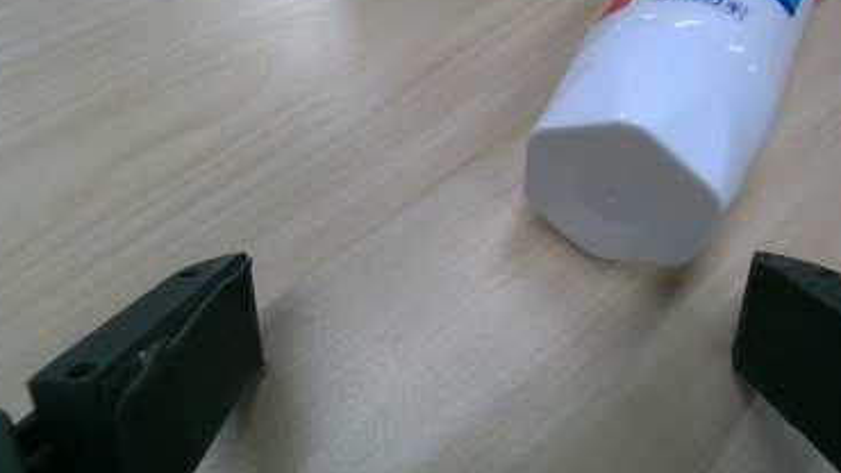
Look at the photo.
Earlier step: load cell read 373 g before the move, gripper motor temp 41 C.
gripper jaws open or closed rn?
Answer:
open
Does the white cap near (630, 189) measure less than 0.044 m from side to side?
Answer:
Yep
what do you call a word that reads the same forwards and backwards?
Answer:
It's called a palindrome.
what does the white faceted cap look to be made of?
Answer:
plastic
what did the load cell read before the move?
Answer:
373 g
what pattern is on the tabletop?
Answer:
light wood grain
